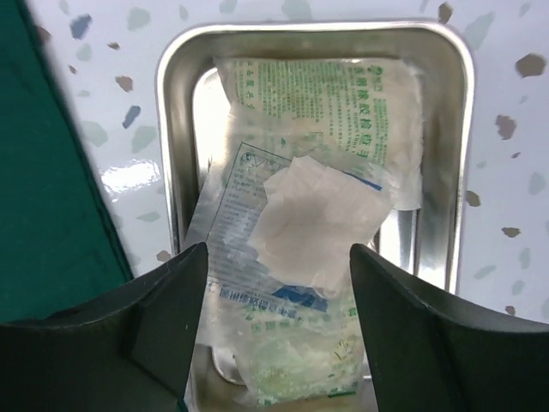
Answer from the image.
larger camera distance pixel (351, 392) or pixel (358, 164): pixel (351, 392)
line length pixel (267, 327) to pixel (358, 164) (inches): 4.2
pixel (135, 117)-pixel (99, 335) closer to camera: pixel (99, 335)
